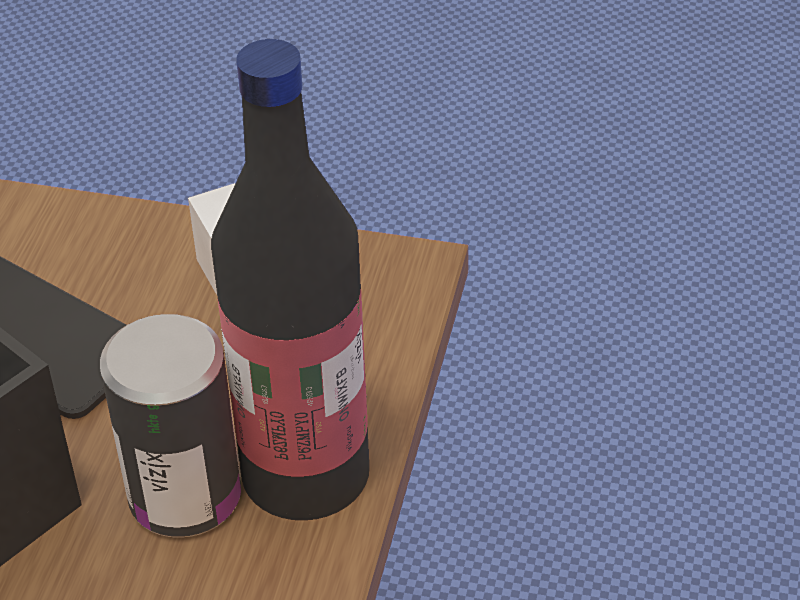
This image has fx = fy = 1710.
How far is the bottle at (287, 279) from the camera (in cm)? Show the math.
Physical size ~ 7.4 cm
Opposite edges: (216, 283), (359, 276)
Size in pixels = sqrt((359 - 216)**2 + (283 - 276)**2) = 143 px
Distance = focal length * physical size / size in pixels = 1710 * 7.4 / 143 = 88.5 cm
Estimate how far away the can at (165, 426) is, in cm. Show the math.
Physical size ~ 6.4 cm
Opposite edges: (114, 437), (231, 414)
Size in pixels = sqrt((231 - 114)**2 + (437 - 414)**2) = 119 px
Distance = focal length * physical size / size in pixels = 1710 * 6.4 / 119 = 92.0 cm
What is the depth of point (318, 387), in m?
0.91
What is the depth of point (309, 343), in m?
0.88
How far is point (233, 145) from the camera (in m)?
2.40
